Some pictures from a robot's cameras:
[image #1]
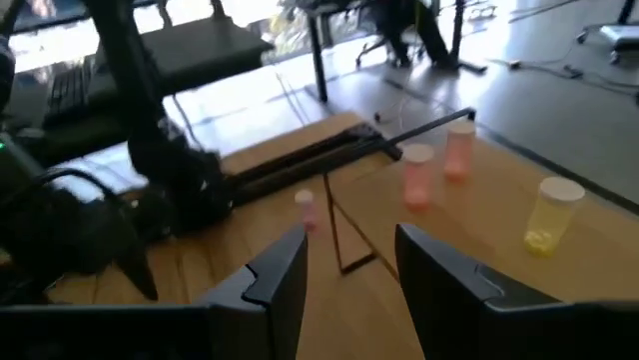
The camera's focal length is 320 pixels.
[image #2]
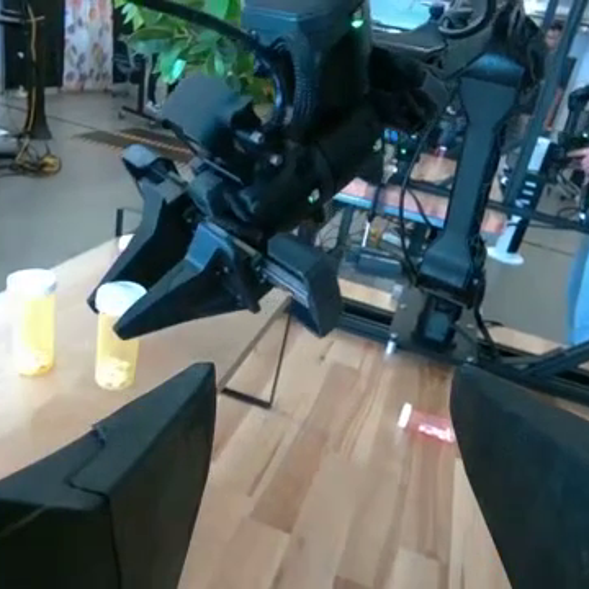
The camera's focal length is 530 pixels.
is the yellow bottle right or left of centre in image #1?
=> right
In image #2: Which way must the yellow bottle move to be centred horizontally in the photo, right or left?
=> right
